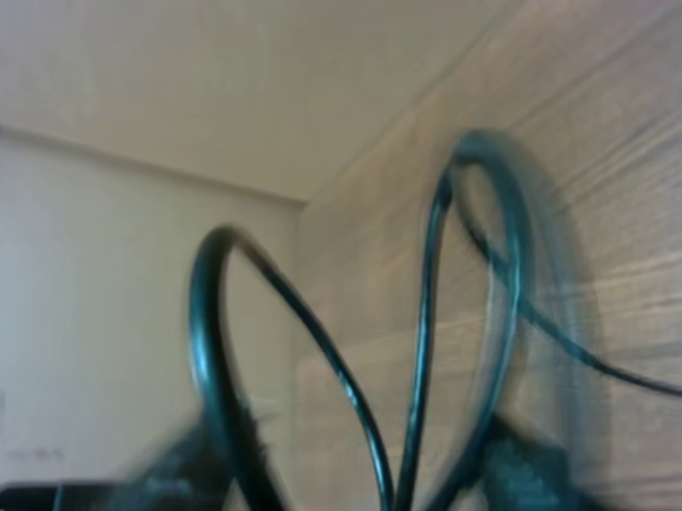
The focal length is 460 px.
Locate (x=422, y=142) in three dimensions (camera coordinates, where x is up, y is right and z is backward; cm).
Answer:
(17.8, 13.0, -72.2)

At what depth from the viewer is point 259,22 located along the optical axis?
632mm

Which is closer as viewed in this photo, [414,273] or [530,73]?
[530,73]

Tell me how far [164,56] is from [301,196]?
0.473 meters

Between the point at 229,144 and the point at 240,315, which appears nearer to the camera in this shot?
the point at 229,144

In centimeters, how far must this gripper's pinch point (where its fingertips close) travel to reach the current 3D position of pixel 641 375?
37.8

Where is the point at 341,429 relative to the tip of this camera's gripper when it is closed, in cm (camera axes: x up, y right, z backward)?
(-27.6, -0.2, -72.7)

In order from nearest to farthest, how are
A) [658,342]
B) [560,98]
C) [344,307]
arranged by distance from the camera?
[658,342] < [560,98] < [344,307]

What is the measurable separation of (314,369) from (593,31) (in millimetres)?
752

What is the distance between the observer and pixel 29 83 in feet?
2.541

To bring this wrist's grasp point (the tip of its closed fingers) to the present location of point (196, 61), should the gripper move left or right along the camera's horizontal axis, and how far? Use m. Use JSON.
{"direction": "left", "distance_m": 0.223}

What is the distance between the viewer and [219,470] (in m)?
0.078

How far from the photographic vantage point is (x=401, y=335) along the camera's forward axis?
2.291 ft

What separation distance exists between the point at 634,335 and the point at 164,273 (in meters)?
0.890

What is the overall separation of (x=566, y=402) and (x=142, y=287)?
2.752ft

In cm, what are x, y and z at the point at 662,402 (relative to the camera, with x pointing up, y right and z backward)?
(-11.8, 25.8, -35.4)

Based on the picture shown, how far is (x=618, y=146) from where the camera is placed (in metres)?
0.419

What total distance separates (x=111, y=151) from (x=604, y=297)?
36.69 inches

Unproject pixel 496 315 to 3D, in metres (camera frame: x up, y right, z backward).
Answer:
(-0.071, 0.182, -0.530)

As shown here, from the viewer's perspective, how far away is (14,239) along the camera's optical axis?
2.986ft

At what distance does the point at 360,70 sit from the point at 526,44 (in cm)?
25.4

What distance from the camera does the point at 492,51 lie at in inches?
23.68

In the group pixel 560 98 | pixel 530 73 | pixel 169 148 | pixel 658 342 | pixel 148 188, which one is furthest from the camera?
pixel 148 188

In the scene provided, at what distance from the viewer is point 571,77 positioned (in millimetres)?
479

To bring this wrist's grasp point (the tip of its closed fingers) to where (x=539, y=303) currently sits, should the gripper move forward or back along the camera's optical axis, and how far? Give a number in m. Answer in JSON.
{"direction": "forward", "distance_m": 0.382}

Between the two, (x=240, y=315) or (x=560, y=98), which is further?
(x=240, y=315)

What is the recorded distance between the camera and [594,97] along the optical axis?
0.451 m
